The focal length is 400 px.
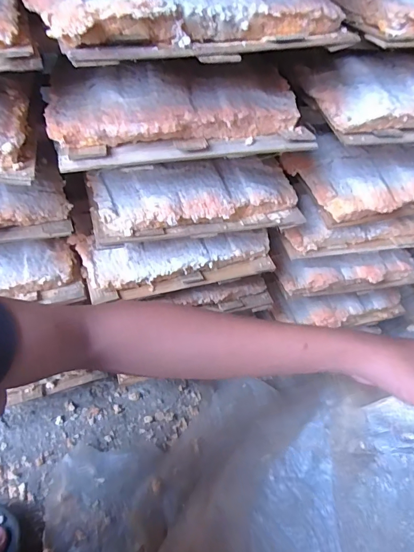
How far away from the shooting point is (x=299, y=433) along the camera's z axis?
451 millimetres

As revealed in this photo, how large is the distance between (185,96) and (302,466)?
39.1 centimetres

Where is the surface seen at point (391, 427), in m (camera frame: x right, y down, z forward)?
(0.152, 0.125, 0.332)

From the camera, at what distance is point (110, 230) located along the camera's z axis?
0.40 m

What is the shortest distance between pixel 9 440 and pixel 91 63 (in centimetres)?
58.4

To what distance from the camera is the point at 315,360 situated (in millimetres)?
324

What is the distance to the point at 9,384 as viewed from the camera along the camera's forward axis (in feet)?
0.92

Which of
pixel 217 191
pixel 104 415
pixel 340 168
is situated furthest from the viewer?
pixel 104 415

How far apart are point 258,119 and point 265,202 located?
0.10 metres

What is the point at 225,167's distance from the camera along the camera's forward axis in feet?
1.49

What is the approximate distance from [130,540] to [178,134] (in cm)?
52.8

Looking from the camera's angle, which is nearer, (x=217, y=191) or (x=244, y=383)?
(x=217, y=191)

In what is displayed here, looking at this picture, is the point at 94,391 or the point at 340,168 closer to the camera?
the point at 340,168

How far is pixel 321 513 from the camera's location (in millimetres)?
421

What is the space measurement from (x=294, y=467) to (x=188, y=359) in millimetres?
215

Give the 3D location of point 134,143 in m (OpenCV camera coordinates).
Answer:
(-0.064, -0.117, 0.356)

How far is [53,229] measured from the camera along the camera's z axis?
0.40 metres

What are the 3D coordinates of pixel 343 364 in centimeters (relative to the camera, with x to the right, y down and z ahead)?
(10.8, 7.0, 32.1)

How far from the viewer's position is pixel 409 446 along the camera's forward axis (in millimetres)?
325

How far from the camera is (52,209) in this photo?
0.40 metres

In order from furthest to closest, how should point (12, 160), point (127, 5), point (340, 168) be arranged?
point (340, 168) → point (12, 160) → point (127, 5)

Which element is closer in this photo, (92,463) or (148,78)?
(148,78)

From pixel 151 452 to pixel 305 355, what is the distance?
39.7 centimetres
